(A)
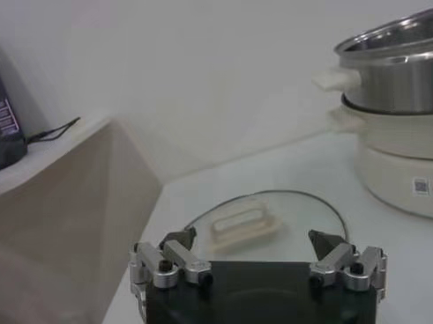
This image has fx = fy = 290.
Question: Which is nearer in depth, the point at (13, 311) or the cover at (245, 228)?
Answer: cover at (245, 228)

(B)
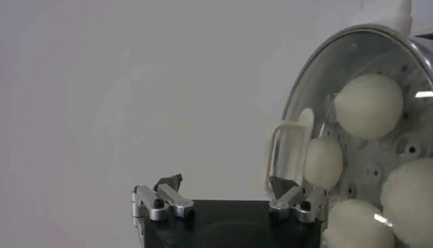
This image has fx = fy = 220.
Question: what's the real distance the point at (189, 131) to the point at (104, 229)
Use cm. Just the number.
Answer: 32.7

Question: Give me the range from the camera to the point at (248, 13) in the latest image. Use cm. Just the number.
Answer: 49.7

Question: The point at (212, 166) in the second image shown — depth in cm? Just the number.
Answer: 54.2

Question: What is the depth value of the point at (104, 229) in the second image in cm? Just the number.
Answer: 54.6

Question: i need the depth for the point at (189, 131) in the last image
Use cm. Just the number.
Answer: 51.5

